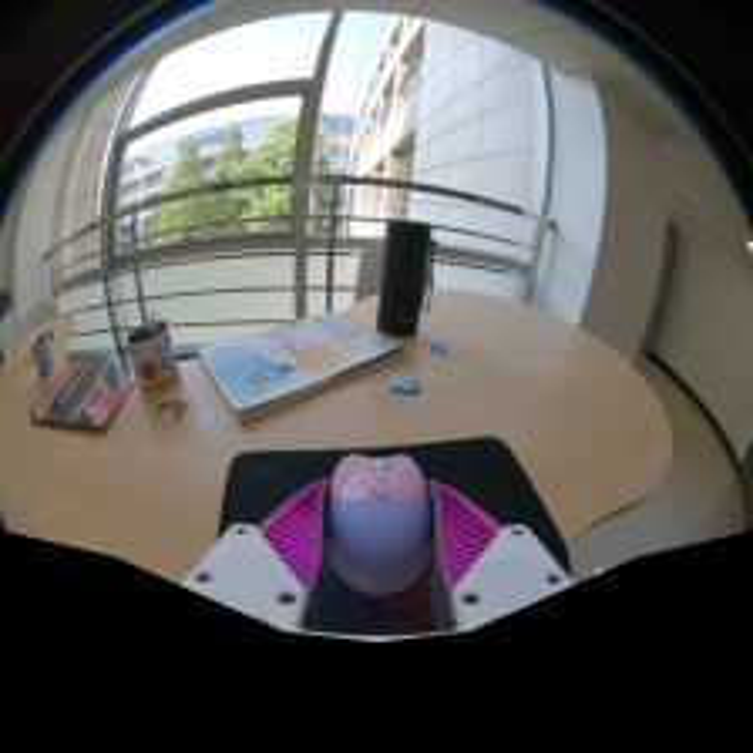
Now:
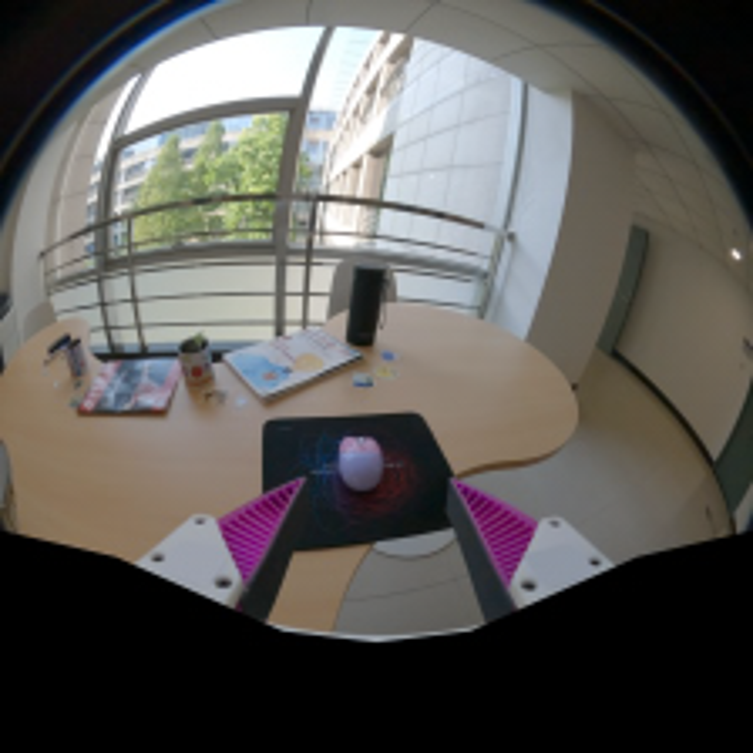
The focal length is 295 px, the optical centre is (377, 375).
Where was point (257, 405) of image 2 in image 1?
[231, 423]
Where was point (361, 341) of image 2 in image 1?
[399, 329]
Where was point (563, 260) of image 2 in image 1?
[609, 249]
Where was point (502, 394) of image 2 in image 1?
[594, 403]
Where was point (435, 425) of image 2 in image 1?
[524, 458]
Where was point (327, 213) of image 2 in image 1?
[351, 197]
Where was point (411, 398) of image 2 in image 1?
[482, 412]
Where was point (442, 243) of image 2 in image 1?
[476, 230]
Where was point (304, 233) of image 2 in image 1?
[325, 221]
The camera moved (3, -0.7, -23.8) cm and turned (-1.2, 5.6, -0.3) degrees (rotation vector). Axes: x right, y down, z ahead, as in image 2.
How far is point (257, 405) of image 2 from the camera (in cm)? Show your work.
In image 1: (231, 423)
Lens distortion: too large to triangulate
Depth ≈ 52.4 cm
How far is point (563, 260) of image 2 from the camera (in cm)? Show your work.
In image 1: (609, 249)
Lens distortion: too large to triangulate
Depth ≈ 151.4 cm
